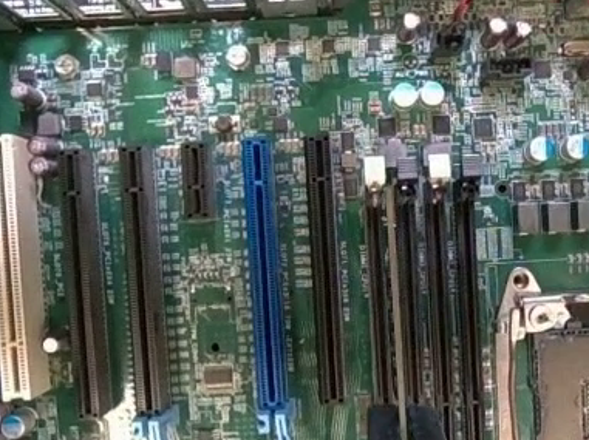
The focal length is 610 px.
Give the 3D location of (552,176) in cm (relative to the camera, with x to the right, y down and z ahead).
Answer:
(9.1, -1.5, 20.7)

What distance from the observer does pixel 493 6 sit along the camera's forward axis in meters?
0.21

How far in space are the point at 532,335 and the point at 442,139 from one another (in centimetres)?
7.6

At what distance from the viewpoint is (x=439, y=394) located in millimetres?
204

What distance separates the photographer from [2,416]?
0.691 feet

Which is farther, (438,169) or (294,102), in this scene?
(294,102)

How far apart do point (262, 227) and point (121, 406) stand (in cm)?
8.0

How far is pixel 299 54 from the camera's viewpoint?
21.5cm

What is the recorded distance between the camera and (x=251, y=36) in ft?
0.71

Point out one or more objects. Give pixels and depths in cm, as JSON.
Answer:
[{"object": "circuit board", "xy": [217, 324], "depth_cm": 21.4}]

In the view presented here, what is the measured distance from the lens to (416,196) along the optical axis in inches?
7.96

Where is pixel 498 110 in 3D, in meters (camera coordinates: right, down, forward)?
(0.071, -0.038, 0.209)

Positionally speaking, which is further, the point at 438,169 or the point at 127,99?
the point at 127,99

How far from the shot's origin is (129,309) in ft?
0.69

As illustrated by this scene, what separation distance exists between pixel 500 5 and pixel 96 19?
13.9 centimetres

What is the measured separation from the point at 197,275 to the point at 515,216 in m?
0.11

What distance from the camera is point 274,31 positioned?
0.709 feet
